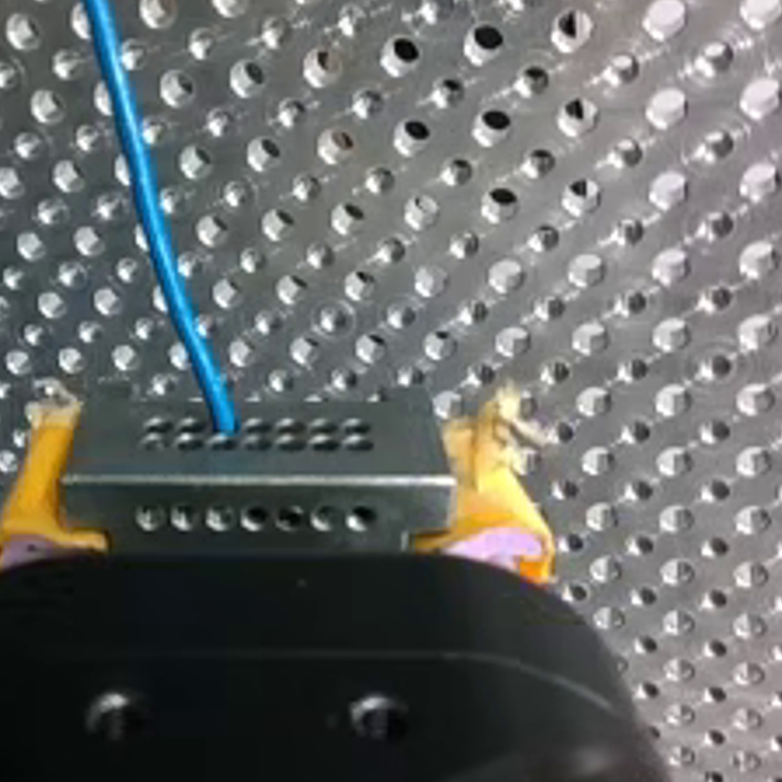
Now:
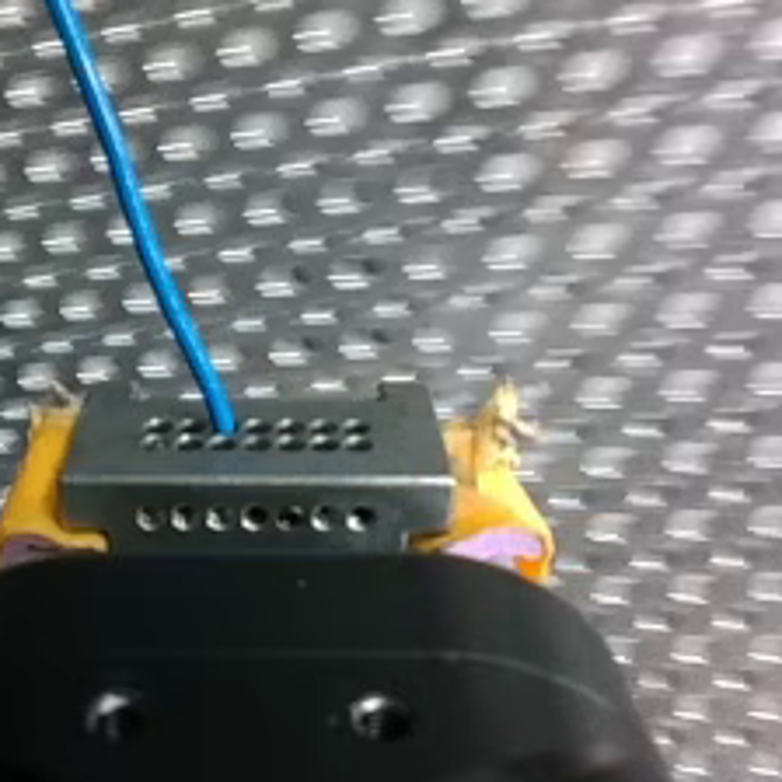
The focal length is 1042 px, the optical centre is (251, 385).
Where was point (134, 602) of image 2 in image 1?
on the gripper
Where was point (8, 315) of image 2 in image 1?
[218, 1]
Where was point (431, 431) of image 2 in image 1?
on the gripper
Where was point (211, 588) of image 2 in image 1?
on the gripper
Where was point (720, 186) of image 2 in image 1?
out of view
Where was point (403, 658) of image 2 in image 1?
on the gripper
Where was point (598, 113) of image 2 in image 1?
out of view
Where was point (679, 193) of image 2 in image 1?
out of view
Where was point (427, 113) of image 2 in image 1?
out of view
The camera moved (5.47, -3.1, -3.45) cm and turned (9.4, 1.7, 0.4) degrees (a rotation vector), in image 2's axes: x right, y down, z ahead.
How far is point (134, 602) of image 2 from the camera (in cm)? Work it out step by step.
Match in image 1: it moves with the camera, so can't triangulate
Estimated depth ≈ 8.5 cm
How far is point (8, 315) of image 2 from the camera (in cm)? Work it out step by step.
Match in image 1: (218, 1)
Lens distortion: small
Corrected for the turn = (218, 1) rotated by (-9.4, -1.7, -0.4) degrees = (187, 186)
Disparity in x = 187 - 8 = 179 px
Pixels from centre = 187 - 251 = -64 px
Depth = (focal length * move right - pixels from centre * move ahead) / disparity = (1042 * 5.47 - (-64) * (-3.45)) / 179 = (5699.74 - 220.8) / 179 = 5478.94 / 179 = 30.6 cm
